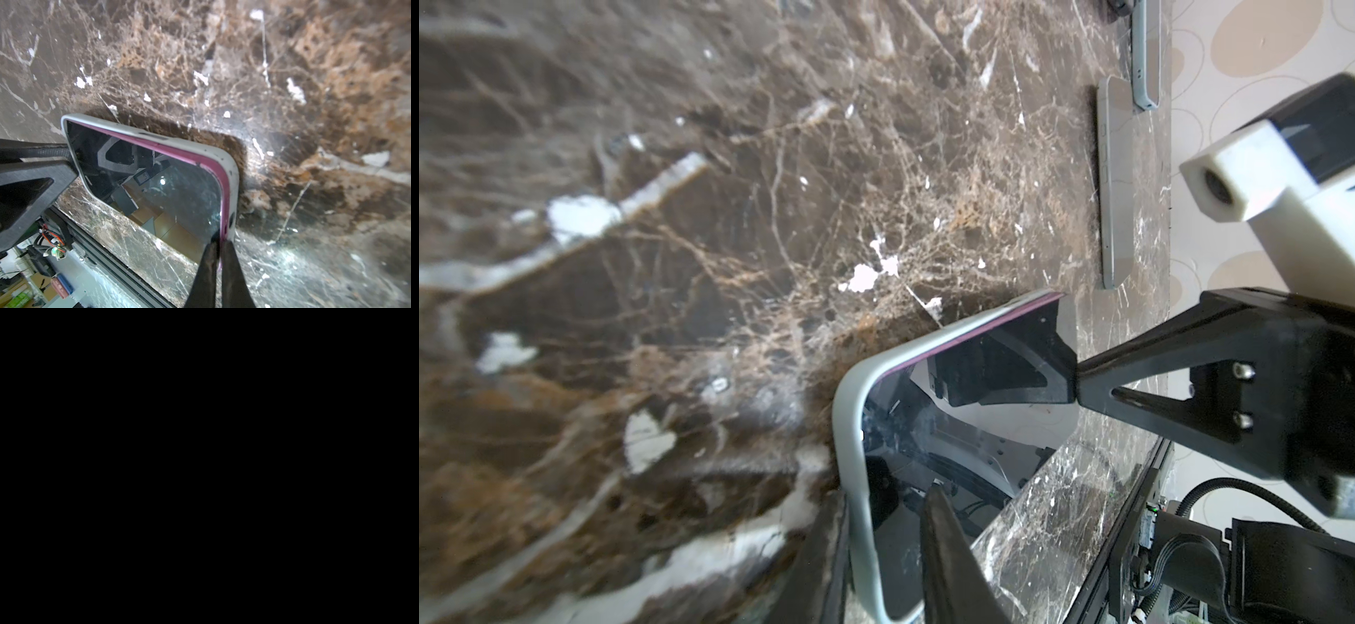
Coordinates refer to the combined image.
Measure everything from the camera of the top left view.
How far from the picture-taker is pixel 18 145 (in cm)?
15.6

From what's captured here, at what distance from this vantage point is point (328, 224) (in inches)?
2.87

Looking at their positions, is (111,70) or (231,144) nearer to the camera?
(231,144)

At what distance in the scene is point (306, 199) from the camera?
0.074 meters

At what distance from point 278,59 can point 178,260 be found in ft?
0.543

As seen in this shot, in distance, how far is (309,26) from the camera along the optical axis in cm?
5.3

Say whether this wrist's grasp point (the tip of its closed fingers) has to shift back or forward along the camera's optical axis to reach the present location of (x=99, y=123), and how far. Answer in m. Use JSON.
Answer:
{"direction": "forward", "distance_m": 0.021}

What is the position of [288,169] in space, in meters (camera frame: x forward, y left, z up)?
(0.074, -0.037, -0.007)

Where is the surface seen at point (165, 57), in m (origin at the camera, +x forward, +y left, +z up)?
(0.087, 0.019, 0.044)

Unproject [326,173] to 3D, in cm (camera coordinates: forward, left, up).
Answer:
(6.6, -4.9, -0.8)

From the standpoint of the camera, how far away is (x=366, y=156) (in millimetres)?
57

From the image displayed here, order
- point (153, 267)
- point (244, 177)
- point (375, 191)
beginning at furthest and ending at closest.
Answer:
point (153, 267) → point (244, 177) → point (375, 191)

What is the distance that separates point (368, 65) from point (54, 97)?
0.709 ft

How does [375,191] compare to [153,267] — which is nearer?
[375,191]

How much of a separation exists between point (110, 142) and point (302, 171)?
0.378ft

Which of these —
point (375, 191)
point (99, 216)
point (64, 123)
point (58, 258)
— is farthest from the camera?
point (58, 258)

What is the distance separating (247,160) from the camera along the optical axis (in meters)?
0.083

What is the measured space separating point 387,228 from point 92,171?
17.7cm

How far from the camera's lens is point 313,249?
0.268 ft

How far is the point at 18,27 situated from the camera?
150mm

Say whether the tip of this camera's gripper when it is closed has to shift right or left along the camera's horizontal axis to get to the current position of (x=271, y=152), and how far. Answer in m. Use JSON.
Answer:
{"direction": "right", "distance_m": 0.023}

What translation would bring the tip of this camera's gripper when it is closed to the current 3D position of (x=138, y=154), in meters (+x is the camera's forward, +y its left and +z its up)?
(0.013, 0.047, 0.049)

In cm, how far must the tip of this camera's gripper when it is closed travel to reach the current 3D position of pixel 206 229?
1.2

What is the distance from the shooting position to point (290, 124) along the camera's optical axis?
67 millimetres

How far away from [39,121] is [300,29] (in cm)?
26.0

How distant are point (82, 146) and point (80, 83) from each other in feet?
0.141
